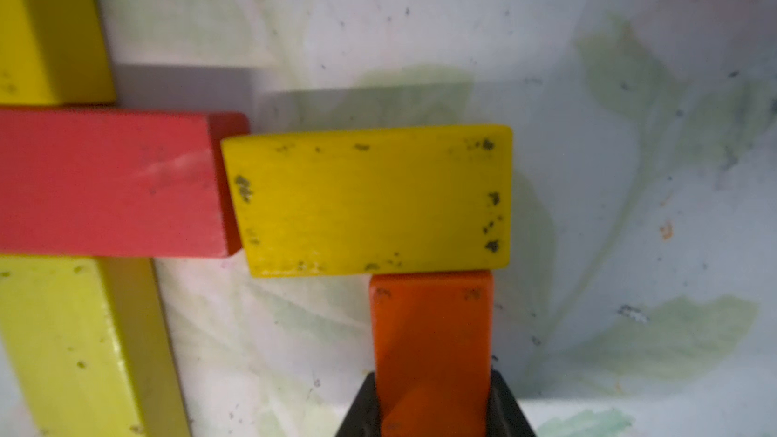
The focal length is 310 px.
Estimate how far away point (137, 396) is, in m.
0.082
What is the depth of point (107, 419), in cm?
8.4
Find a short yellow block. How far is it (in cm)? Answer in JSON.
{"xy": [371, 200], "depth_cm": 6.6}
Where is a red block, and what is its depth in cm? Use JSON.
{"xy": [95, 180], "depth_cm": 6.5}
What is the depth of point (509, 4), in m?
0.070
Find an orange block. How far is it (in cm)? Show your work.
Pixel: (431, 326)
Endpoints: (376, 372), (490, 372)
Size in pixels = 490 − 376 = 114 px
Real size ≈ 2.7 cm
Depth = focal length × real size / size in pixels = 310 × 2.7 / 114 = 7.3 cm
